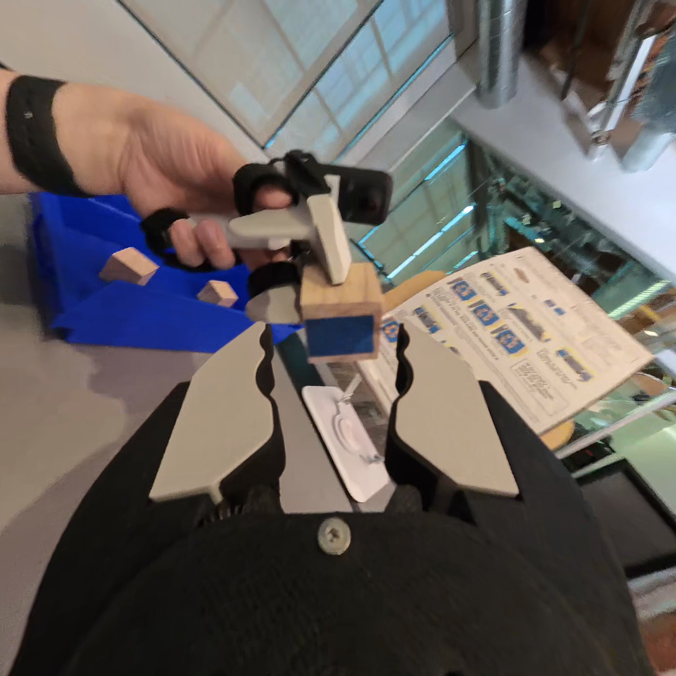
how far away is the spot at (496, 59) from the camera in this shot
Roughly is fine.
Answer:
237 cm
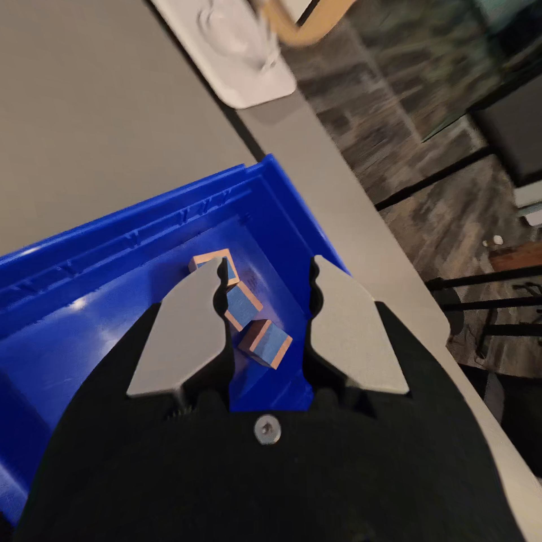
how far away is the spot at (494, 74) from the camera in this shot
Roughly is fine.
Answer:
396 cm
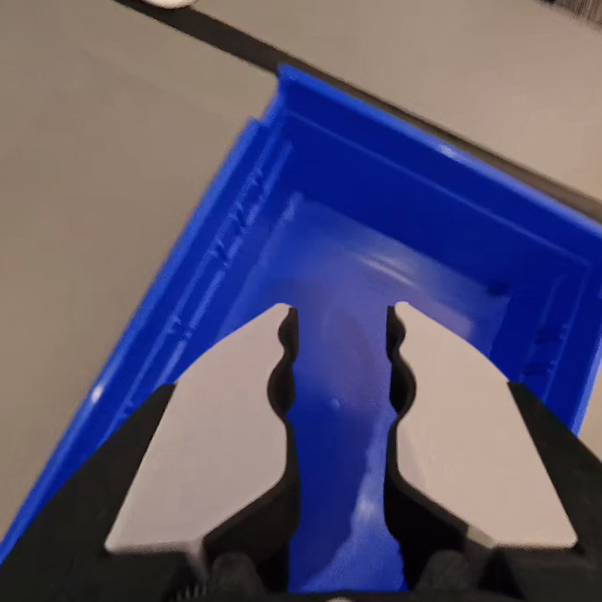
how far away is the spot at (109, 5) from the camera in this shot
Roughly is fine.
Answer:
36 cm
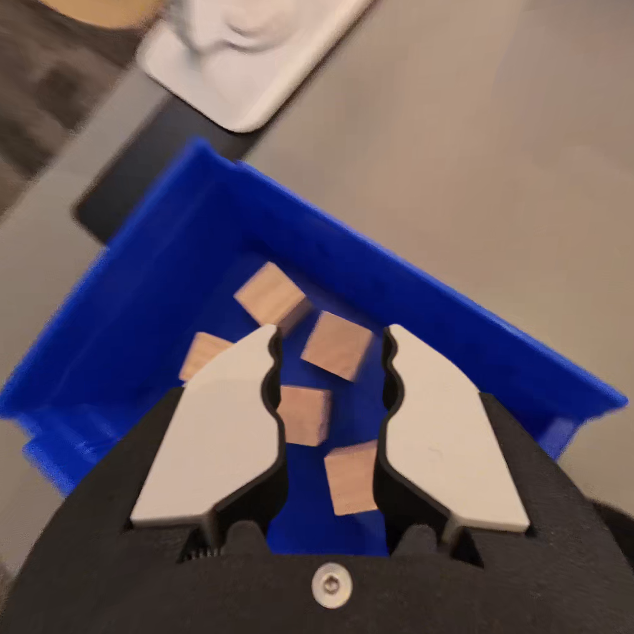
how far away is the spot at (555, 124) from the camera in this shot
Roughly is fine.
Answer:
29 cm
